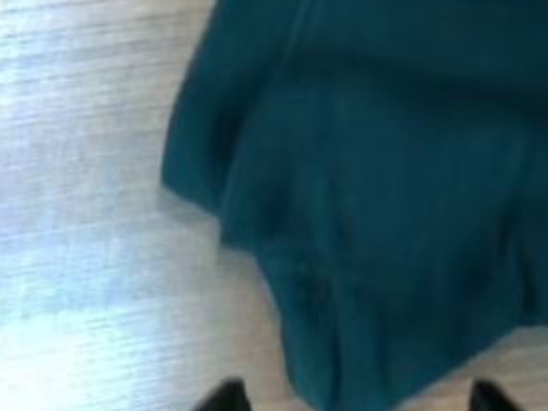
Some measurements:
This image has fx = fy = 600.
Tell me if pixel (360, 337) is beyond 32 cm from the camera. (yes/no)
no
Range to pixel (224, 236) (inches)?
6.4 in
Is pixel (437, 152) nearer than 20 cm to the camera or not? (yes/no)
yes
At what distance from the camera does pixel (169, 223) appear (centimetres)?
16.2 cm
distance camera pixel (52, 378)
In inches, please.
7.1 in
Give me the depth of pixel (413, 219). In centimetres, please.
15.9 cm
